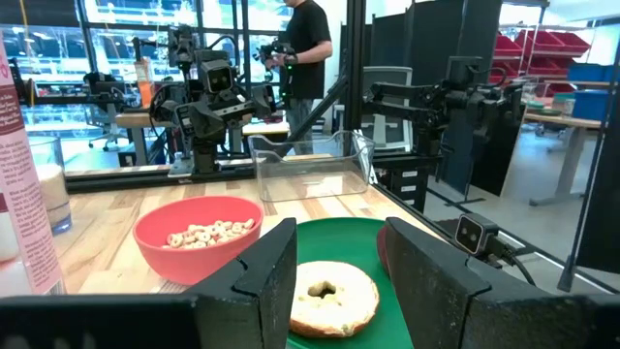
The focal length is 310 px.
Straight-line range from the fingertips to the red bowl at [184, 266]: 27.1 centimeters.
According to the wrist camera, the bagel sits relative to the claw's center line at 16.7 centimeters down.
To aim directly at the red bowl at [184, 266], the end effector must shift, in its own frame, down.
